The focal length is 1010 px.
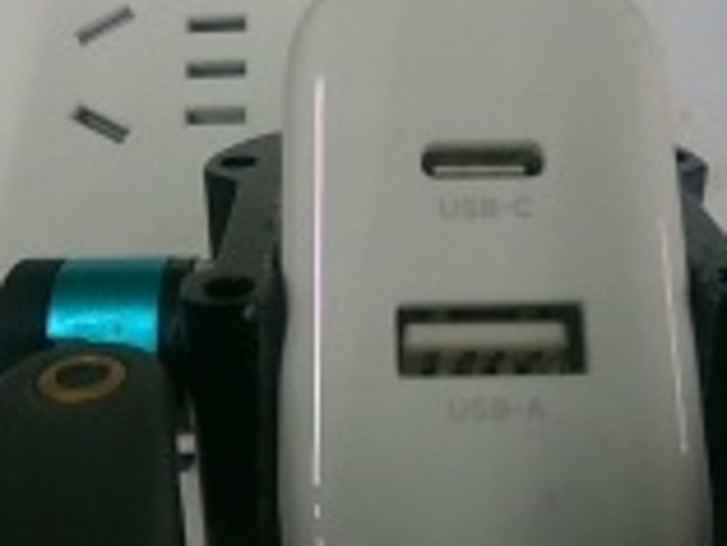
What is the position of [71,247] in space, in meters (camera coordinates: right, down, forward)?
(-0.034, -0.003, 0.119)

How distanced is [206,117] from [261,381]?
0.06 meters

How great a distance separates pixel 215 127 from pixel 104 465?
0.07m

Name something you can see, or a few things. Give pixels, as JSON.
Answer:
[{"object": "white USB charger", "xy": [483, 298]}]

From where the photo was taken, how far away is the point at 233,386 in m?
0.08

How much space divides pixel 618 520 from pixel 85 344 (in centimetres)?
4.3

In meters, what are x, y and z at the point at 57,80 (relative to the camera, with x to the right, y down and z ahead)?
(-0.038, -0.024, 0.125)

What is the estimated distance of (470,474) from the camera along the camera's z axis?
7.2 centimetres

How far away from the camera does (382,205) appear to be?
8.2cm

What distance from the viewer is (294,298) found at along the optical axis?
0.266ft

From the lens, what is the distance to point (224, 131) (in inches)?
4.82

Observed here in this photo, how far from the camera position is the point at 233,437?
0.08m

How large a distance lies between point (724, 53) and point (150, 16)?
0.291ft

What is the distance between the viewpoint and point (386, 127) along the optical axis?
85mm

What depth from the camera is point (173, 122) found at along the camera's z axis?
0.404 ft
